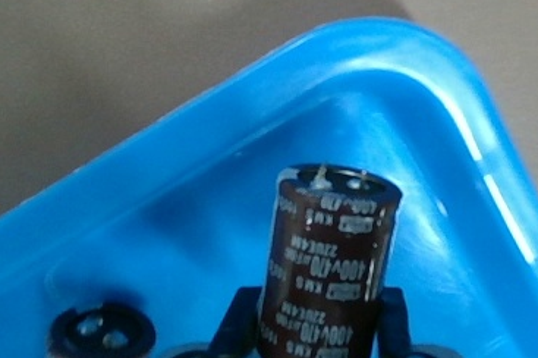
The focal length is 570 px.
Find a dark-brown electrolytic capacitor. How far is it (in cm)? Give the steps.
Position in the image: (327, 275)
Opposite edges: (269, 264), (383, 285)
Apparent span = sqrt((383 - 269)**2 + (285 - 264)**2) = 116 px
True span ~ 2.7 cm
Depth = focal length * true span / apparent span = 570 * 2.7 / 116 = 13.3 cm
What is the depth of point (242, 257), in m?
0.177
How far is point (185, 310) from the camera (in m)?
0.178
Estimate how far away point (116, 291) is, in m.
0.172
